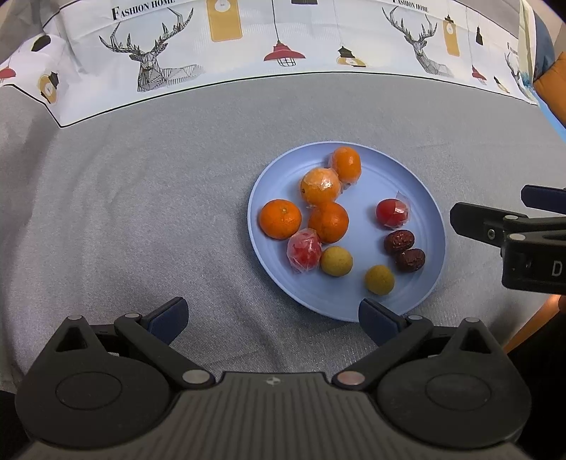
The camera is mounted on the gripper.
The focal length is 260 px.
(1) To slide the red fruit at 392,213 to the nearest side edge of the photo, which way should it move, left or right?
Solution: Right
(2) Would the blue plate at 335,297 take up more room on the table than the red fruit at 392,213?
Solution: Yes
